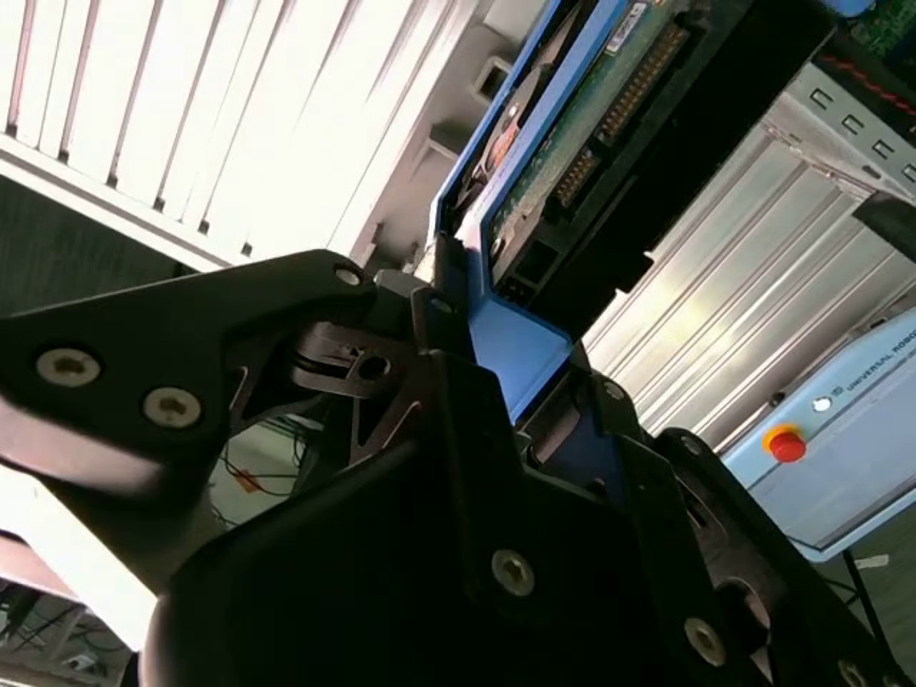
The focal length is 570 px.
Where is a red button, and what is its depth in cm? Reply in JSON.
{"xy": [786, 445], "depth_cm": 52.2}
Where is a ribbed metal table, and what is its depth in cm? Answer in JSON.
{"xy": [216, 100], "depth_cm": 42.9}
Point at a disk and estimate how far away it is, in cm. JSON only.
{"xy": [573, 129], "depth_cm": 12.9}
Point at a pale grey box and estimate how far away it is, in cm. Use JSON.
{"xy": [859, 474], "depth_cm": 57.8}
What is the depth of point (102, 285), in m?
1.374
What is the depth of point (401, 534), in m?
0.071
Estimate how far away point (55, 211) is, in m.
1.274
